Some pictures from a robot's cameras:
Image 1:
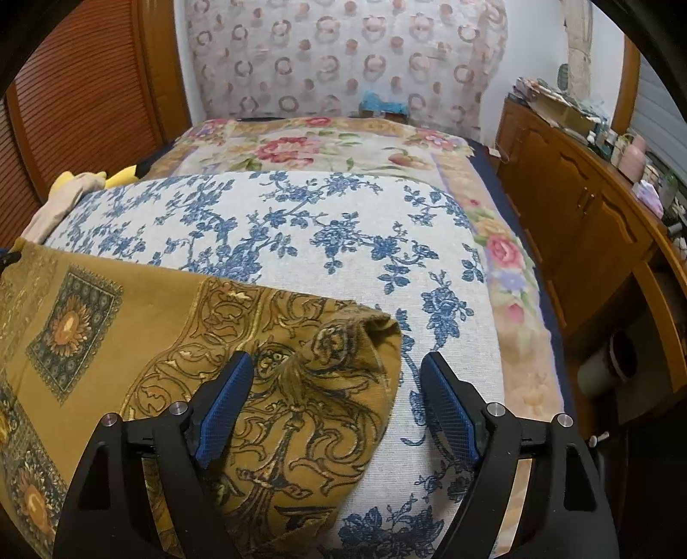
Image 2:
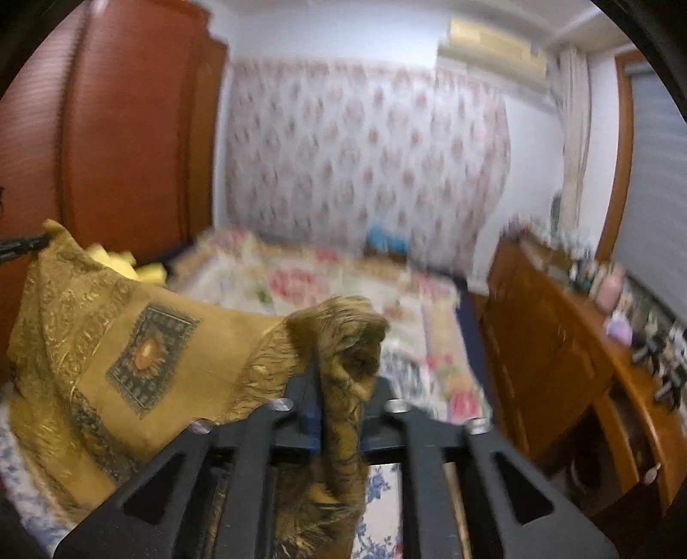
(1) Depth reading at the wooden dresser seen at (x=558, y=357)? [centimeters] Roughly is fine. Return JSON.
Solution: {"estimate_cm": 84}
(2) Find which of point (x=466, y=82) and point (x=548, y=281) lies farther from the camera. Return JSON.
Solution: {"estimate": "point (x=466, y=82)"}
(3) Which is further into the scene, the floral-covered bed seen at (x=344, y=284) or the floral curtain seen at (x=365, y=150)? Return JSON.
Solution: {"estimate": "floral curtain"}
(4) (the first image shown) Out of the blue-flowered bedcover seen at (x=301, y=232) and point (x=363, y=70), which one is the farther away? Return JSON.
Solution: {"estimate": "point (x=363, y=70)"}
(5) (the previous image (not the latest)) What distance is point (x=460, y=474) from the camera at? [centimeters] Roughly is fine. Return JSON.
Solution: {"estimate_cm": 9}
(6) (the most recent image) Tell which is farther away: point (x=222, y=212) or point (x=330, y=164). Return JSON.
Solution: {"estimate": "point (x=222, y=212)"}
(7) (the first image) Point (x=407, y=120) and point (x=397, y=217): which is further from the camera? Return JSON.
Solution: {"estimate": "point (x=407, y=120)"}
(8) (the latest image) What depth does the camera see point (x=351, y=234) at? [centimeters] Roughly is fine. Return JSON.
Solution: {"estimate_cm": 205}
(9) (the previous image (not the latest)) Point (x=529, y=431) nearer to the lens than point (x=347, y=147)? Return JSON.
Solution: {"estimate": true}
